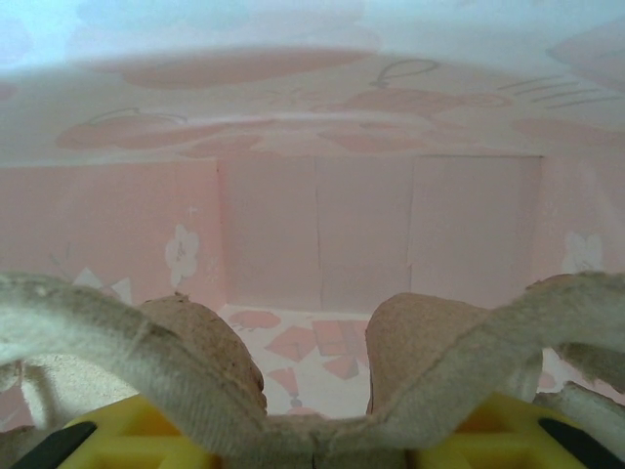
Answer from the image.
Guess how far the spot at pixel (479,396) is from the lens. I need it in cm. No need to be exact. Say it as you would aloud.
six centimetres
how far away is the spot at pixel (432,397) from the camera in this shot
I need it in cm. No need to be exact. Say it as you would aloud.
six centimetres
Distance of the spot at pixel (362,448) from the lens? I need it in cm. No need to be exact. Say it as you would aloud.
six centimetres
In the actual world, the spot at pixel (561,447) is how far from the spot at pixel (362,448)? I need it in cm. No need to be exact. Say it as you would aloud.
three centimetres
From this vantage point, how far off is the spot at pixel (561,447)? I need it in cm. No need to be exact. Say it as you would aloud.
five centimetres
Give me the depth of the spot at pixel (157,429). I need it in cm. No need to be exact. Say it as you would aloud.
seven centimetres
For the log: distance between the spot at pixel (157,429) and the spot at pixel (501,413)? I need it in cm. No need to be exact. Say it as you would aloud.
six centimetres
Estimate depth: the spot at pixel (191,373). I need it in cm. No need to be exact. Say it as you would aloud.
six centimetres
